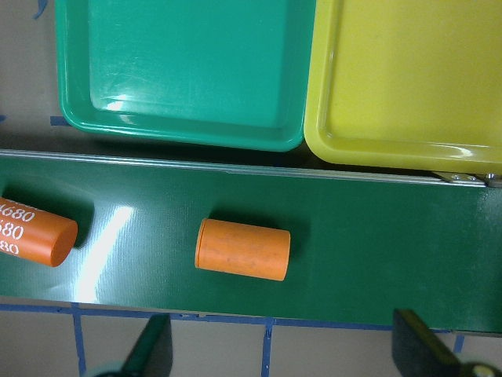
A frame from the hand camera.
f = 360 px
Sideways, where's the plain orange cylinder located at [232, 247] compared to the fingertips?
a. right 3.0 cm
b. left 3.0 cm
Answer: b
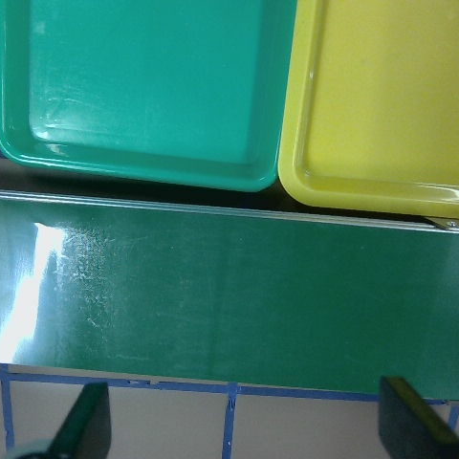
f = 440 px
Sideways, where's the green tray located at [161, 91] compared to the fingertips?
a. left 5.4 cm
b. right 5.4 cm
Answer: a
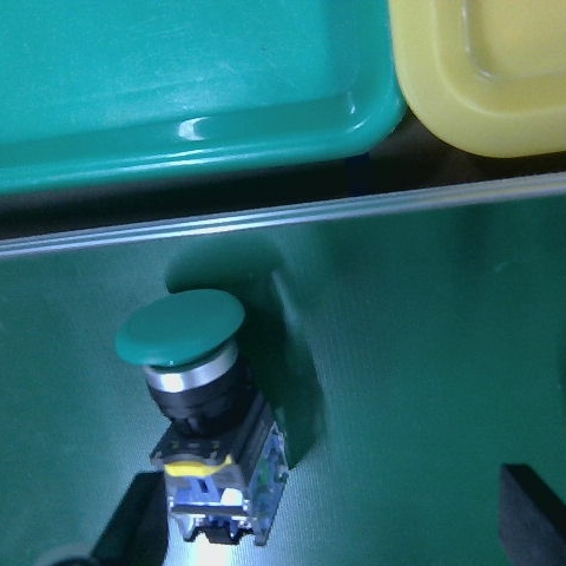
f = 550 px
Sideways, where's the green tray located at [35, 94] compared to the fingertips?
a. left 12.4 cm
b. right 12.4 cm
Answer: a
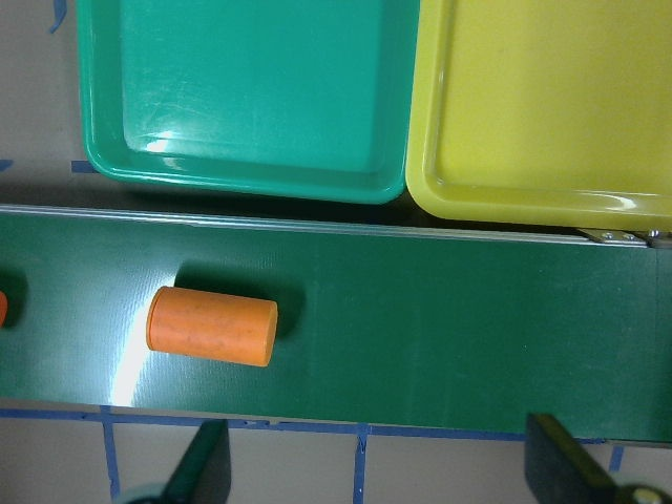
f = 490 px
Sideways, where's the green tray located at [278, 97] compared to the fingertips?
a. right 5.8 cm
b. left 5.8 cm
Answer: b
